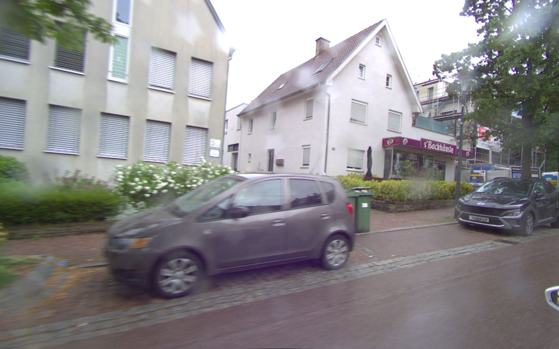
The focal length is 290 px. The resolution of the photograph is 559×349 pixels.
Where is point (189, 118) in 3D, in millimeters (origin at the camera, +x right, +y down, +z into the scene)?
(-3835, -2312, 11905)

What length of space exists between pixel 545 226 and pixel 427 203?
13.8 ft

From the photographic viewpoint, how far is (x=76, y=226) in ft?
21.0

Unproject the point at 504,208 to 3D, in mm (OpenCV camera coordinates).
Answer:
(6195, 837, 7954)

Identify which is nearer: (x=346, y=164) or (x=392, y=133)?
(x=346, y=164)

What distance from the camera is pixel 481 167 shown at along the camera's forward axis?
64.3ft

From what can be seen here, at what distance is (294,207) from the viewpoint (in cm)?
432

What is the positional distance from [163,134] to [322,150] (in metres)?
7.88

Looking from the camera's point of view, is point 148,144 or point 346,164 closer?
point 148,144

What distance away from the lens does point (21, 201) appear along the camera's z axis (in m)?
6.16

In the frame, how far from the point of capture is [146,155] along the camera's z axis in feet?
37.1

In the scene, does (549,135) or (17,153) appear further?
(549,135)

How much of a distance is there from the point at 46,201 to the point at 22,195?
49cm

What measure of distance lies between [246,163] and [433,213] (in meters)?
15.1

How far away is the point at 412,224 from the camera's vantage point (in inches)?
335

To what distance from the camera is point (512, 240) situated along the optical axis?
279 inches

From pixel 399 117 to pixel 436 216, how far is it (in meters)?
9.99

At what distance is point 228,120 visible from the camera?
27.0 m

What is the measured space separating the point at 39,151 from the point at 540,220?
53.4 feet

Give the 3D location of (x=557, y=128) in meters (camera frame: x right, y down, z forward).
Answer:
(9.53, -1.61, 9.90)

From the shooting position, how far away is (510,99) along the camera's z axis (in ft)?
38.0

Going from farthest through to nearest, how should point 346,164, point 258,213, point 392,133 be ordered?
1. point 392,133
2. point 346,164
3. point 258,213

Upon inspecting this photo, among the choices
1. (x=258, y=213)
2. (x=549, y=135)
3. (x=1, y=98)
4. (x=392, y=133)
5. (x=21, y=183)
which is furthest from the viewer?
(x=392, y=133)
